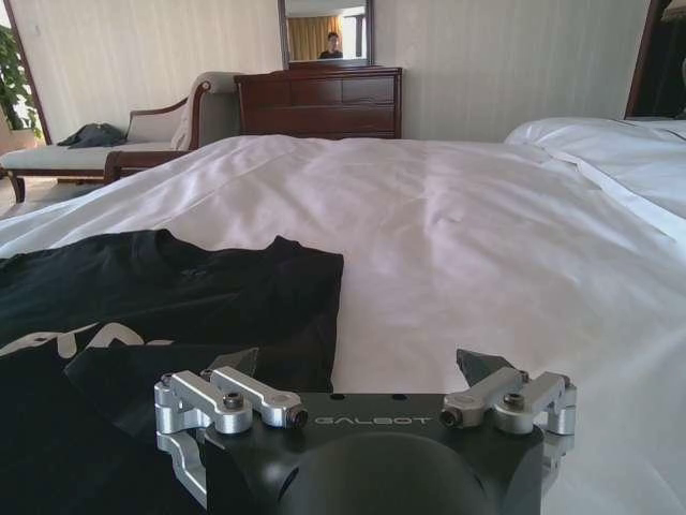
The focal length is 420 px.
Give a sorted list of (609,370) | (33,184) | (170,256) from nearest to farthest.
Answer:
1. (609,370)
2. (170,256)
3. (33,184)

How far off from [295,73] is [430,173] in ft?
7.602

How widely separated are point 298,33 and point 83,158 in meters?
1.887

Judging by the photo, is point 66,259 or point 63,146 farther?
point 63,146

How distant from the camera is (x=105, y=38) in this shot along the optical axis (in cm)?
347.4

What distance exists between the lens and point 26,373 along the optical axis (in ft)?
0.994

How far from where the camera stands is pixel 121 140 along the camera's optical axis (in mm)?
3641

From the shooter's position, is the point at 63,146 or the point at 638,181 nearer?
the point at 638,181

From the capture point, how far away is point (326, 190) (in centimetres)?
77.7

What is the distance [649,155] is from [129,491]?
0.890 meters

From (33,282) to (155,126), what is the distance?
355.6cm

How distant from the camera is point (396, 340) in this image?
364mm

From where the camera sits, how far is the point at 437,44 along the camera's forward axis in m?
3.048

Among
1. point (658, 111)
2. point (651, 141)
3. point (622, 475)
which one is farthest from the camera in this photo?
point (658, 111)

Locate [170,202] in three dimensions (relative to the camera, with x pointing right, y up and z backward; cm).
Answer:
(-29.8, 10.3, -74.5)

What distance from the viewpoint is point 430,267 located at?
1.579 feet

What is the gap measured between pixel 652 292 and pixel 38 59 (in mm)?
4731

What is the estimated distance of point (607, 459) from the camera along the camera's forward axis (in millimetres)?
223

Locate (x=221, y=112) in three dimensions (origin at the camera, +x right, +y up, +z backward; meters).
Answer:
(-0.843, 1.067, -3.015)

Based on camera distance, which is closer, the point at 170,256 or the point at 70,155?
the point at 170,256

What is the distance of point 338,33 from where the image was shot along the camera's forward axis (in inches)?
122.60

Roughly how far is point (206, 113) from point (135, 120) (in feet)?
3.742

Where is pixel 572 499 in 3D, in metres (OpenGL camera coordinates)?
(0.115, -0.118, -0.205)
